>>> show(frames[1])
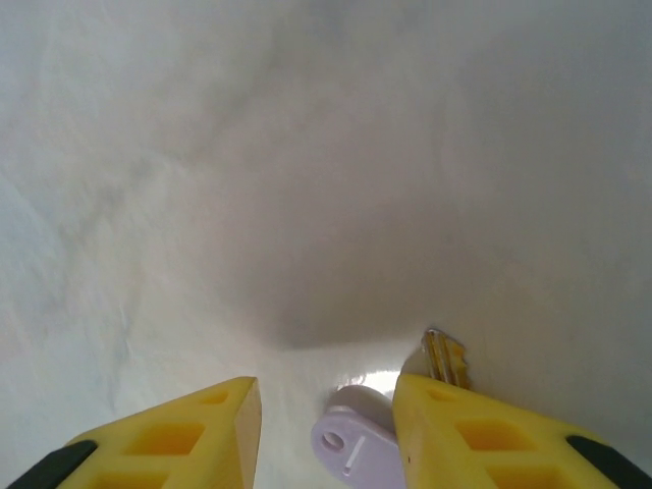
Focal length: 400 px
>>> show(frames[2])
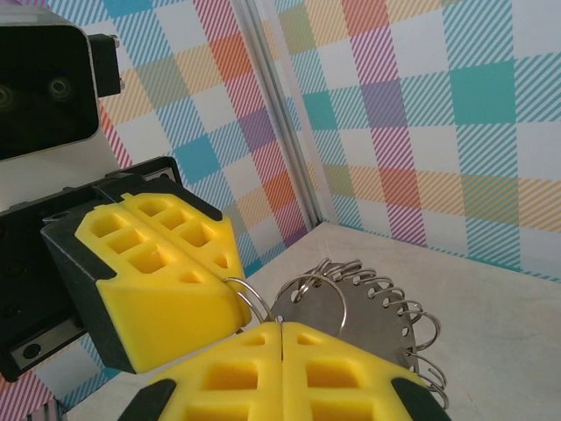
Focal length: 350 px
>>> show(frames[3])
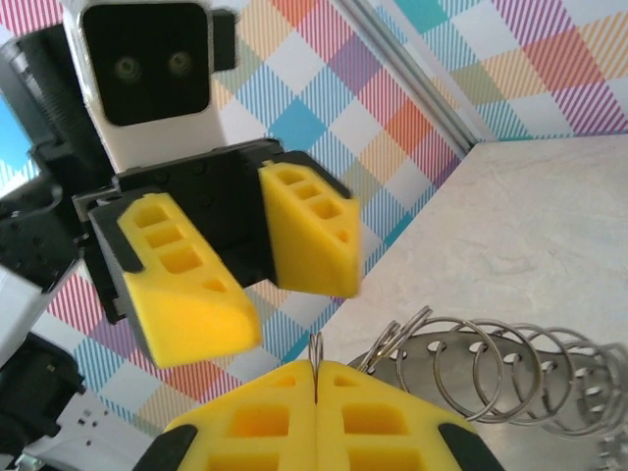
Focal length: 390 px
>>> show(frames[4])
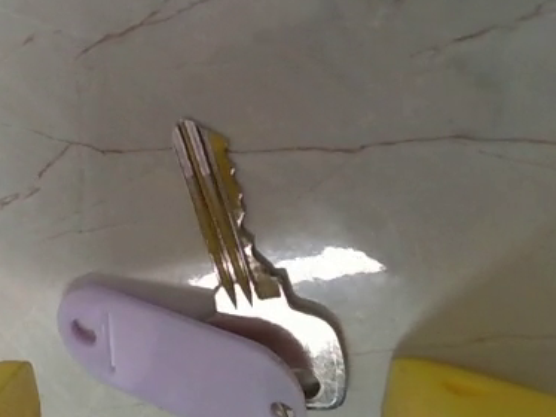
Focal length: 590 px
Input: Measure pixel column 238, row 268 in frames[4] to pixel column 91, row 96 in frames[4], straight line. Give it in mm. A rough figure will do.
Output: 35 millimeters
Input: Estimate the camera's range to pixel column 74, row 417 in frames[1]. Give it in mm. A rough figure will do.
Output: 174 millimeters
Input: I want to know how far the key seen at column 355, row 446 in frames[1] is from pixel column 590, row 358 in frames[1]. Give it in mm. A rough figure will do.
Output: 56 millimeters
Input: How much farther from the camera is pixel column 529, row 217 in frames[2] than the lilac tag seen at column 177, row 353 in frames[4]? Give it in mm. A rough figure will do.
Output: 435 millimeters
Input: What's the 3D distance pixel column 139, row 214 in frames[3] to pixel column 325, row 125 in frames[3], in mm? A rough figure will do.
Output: 690 millimeters
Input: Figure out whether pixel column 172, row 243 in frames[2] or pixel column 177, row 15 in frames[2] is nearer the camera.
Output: pixel column 172, row 243 in frames[2]
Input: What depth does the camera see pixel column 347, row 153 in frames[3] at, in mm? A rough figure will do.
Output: 805 millimeters
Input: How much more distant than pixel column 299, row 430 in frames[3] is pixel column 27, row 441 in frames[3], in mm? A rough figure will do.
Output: 300 millimeters
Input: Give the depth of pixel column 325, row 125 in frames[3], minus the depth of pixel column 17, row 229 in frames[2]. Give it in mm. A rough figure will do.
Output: 659 millimeters
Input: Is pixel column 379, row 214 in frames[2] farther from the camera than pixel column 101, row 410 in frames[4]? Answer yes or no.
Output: yes
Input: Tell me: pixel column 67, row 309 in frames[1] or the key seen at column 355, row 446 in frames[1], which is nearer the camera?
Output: the key seen at column 355, row 446 in frames[1]
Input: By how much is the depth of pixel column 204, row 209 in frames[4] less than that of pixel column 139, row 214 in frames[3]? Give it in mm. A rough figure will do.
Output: 41 millimeters
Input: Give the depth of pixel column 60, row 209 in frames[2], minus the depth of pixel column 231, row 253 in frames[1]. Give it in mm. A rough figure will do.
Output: 31 millimeters
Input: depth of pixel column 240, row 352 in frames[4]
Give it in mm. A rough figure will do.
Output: 101 millimeters
